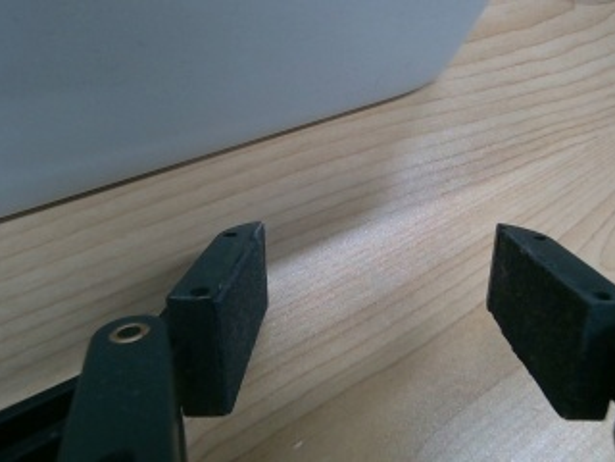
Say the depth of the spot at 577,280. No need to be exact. 0.07 m.
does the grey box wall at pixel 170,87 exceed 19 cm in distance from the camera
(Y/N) N.
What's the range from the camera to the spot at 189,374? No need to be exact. 0.07 m.
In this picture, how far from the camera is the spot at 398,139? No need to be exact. 0.15 m.
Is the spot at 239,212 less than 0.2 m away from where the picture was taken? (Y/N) Y.
